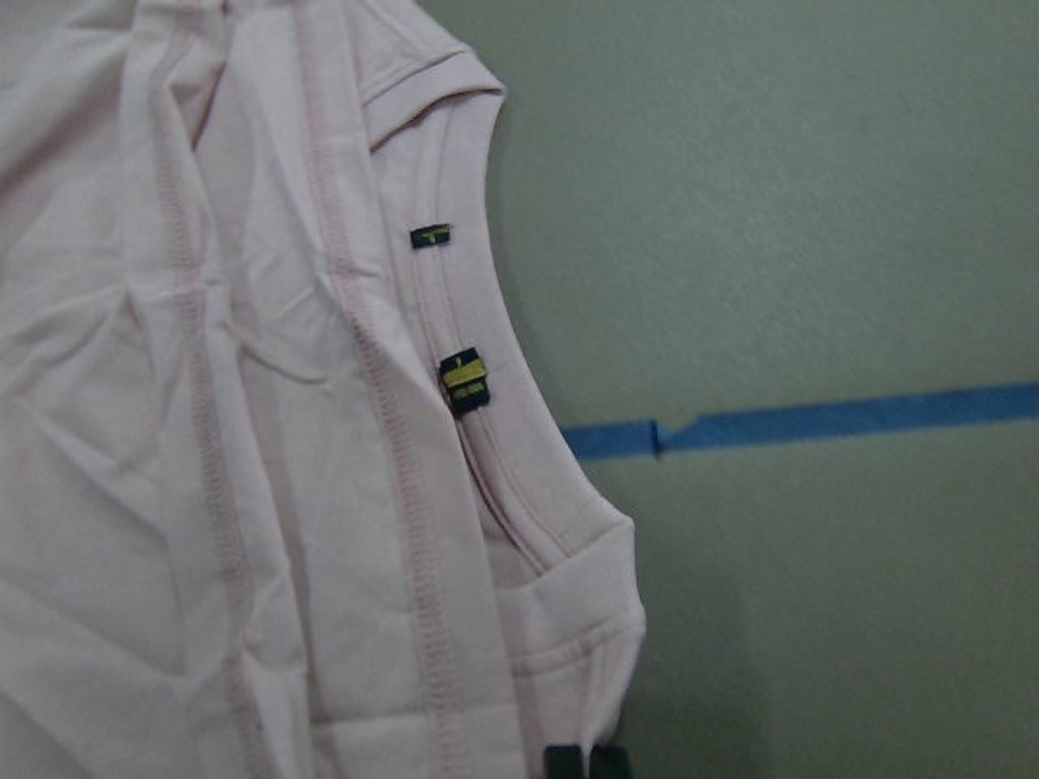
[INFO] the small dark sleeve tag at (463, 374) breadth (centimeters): 1.2
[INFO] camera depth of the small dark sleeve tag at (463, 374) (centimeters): 21.5
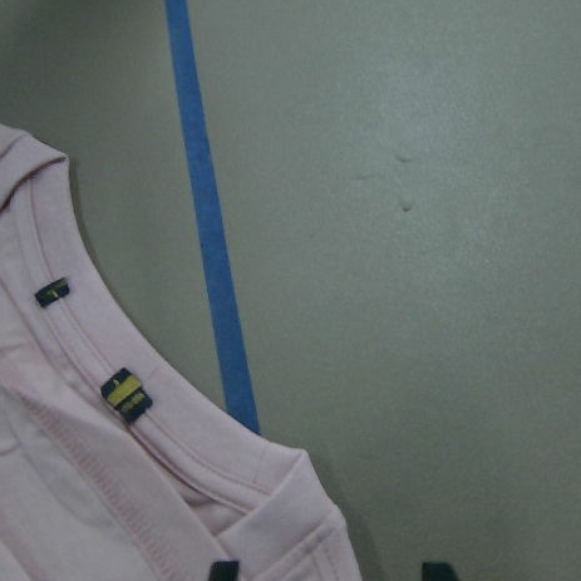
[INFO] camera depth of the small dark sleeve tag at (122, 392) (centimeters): 20.2
